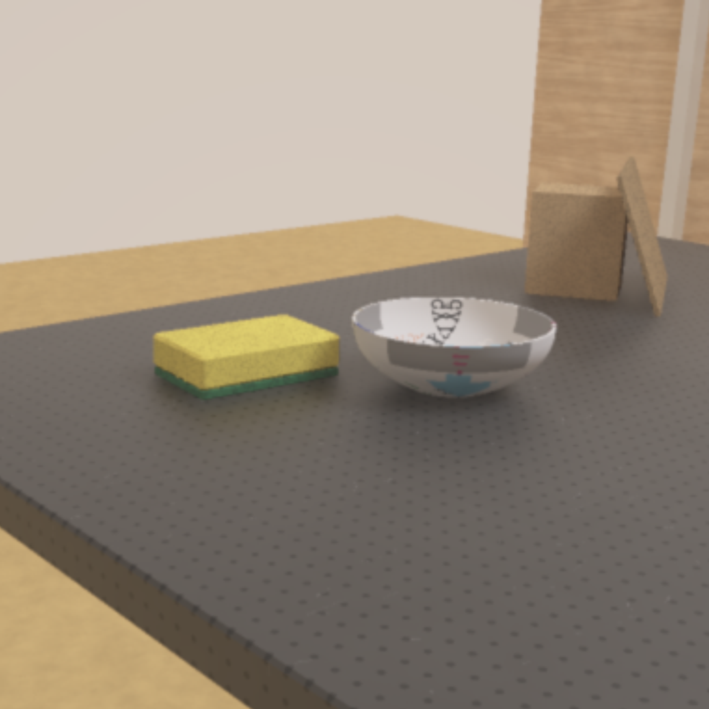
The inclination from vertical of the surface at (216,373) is 0 degrees.
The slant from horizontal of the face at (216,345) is 1 degree.
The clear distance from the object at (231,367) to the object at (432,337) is 1.2 cm.
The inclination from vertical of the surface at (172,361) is 1 degree.
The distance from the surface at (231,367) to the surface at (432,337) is 15.7 cm.
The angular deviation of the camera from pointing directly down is 74 degrees.
